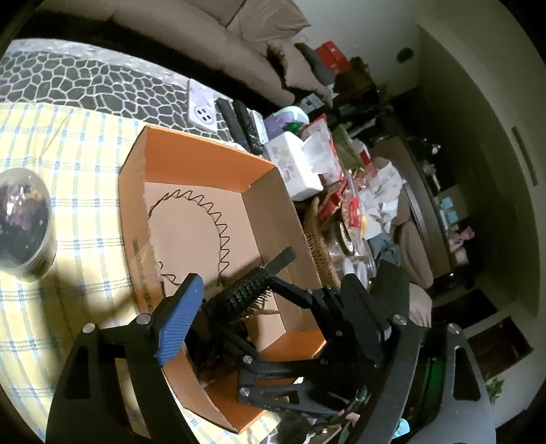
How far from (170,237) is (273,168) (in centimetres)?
20.4

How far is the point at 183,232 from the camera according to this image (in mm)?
265

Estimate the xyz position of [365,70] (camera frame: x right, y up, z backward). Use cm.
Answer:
(112.3, 177.6, -184.5)

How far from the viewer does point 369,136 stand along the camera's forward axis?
9.241 feet

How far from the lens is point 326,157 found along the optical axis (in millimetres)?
487

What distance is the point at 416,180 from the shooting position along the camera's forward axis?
1622mm

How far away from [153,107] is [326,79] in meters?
1.297

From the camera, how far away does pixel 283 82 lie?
112.2cm

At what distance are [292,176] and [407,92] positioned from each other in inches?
145.76

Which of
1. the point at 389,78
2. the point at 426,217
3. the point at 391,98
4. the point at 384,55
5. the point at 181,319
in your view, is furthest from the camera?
the point at 391,98

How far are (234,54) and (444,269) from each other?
2.360 metres

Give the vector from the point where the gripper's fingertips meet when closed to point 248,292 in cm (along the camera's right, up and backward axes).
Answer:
(-2.3, -4.0, -7.7)

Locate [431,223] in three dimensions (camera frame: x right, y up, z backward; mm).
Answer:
(1519, -29, -1572)

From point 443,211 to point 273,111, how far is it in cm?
180.0

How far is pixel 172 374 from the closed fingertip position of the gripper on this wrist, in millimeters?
143

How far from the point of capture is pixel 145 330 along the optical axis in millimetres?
65

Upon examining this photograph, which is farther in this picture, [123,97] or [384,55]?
[384,55]

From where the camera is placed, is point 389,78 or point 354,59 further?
point 389,78

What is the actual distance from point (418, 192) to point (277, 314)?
6.286 feet

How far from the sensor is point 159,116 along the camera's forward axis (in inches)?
11.66

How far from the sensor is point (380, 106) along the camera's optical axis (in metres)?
2.373

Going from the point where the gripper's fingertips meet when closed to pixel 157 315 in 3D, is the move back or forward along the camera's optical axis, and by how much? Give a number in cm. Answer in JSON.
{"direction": "back", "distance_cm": 5.6}

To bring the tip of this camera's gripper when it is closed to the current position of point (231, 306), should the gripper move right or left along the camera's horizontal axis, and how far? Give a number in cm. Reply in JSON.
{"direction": "left", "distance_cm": 3.7}

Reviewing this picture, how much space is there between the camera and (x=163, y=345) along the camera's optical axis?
0.062m

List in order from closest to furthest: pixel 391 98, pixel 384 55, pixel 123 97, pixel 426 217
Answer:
pixel 123 97, pixel 426 217, pixel 384 55, pixel 391 98

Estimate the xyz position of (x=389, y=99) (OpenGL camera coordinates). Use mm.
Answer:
(1936, 1972, -2625)

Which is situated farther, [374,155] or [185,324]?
[374,155]
